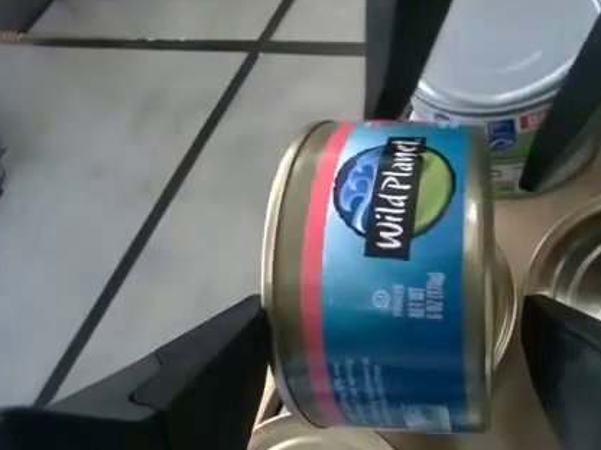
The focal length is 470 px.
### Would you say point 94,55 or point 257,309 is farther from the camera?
Point 94,55

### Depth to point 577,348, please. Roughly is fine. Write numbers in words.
Eight centimetres

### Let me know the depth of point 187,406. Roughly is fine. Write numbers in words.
Seven centimetres

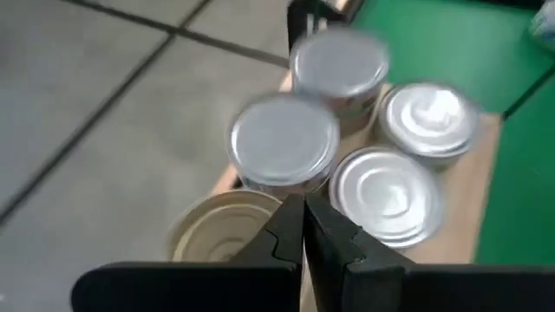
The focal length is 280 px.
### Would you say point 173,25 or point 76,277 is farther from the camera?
Point 173,25

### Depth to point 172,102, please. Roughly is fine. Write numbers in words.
One hundred fifty-one centimetres

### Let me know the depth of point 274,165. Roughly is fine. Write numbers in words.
Twenty centimetres

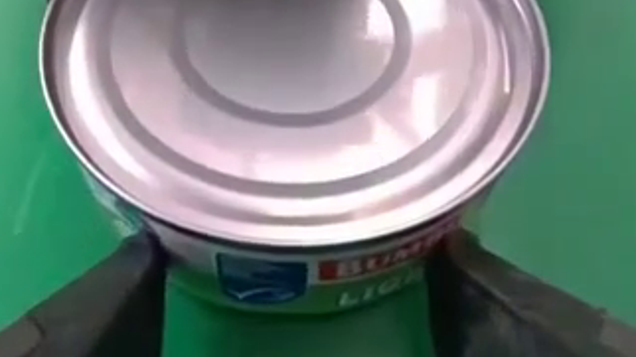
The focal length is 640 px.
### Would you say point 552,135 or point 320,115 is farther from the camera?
Point 552,135

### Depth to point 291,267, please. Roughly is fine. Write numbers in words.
Nine centimetres

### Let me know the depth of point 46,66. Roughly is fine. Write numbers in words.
Ten centimetres

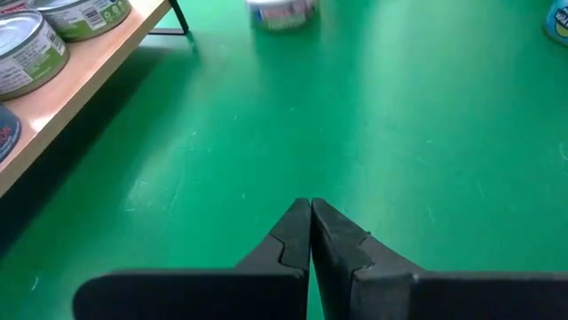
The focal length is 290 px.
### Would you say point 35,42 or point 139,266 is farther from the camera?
Point 35,42

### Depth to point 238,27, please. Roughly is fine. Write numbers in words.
Thirty-three centimetres

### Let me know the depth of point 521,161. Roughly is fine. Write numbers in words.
Nineteen centimetres

